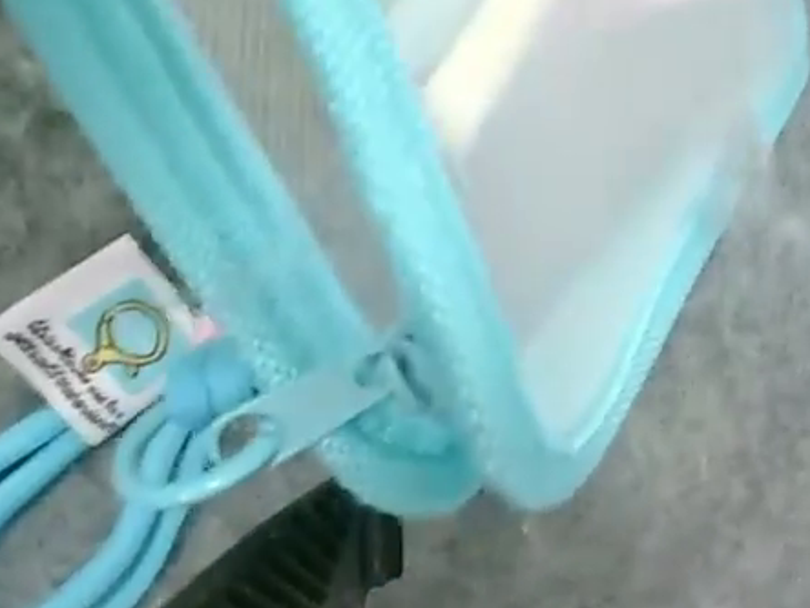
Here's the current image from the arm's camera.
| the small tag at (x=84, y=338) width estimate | 3.1 cm |
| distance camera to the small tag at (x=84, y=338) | 15.4 cm |
